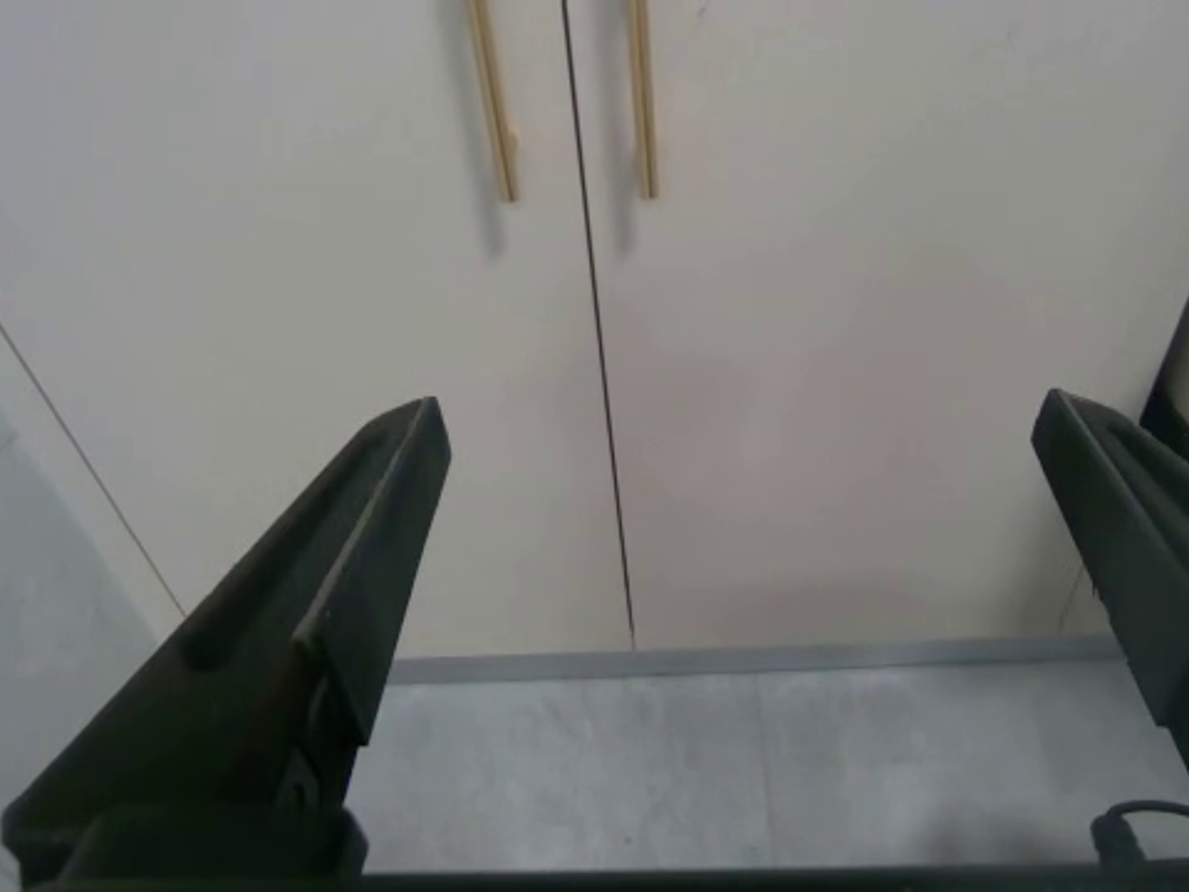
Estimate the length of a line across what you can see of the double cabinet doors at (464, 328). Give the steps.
Actual size: about 78.1 cm
Edges: (3, 328), (1172, 328)
Size in pixels = 1172 - 3 = 1169 px
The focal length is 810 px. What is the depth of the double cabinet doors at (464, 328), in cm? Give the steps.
Depth = focal length * actual size / size in pixels = 810 * 78.1 / 1169 = 54.1 cm
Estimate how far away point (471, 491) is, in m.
0.612
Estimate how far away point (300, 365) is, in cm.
53.5
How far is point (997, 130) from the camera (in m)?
0.464
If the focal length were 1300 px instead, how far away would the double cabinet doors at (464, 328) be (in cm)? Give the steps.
Depth = focal length * actual size / size in pixels = 1300 * 78.1 / 1169 = 86.9 cm
